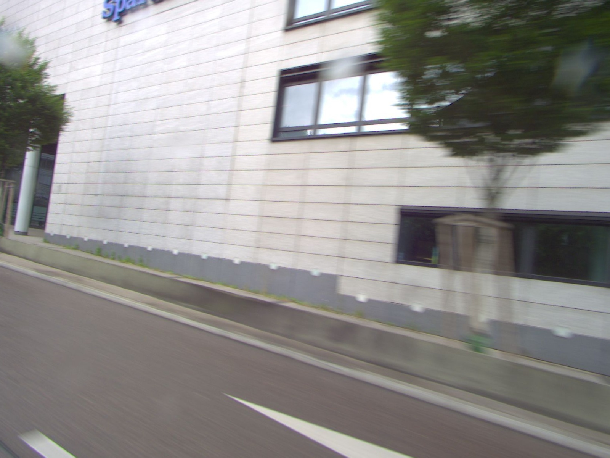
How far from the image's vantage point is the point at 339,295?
1062 centimetres

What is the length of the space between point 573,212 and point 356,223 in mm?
4948

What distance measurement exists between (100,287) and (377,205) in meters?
7.03

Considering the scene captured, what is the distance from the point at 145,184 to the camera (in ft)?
50.6

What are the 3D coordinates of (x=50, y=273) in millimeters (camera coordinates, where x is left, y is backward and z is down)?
(5773, -8300, 955)

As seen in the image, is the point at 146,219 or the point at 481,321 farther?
the point at 146,219

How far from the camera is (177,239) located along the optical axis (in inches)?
555

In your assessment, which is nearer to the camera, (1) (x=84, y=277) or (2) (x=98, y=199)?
(1) (x=84, y=277)

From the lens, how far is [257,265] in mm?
12154

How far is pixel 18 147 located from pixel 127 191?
13.2 feet

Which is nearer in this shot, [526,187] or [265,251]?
[526,187]

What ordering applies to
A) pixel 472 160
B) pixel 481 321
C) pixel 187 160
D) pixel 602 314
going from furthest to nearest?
1. pixel 187 160
2. pixel 602 314
3. pixel 472 160
4. pixel 481 321

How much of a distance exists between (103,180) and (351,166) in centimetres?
1205

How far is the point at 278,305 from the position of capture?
10.3 metres

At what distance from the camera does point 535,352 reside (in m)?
8.28

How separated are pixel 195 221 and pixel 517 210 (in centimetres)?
1022

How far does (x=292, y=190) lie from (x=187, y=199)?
15.1 feet

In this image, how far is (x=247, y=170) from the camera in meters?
12.8

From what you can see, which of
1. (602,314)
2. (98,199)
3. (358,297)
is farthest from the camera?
(98,199)

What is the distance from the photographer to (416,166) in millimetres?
10059

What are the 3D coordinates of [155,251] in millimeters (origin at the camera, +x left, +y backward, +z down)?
(5895, -14624, 848)

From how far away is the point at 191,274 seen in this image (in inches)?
533

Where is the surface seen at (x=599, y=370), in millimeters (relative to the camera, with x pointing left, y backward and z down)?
(-5924, -7705, 2743)
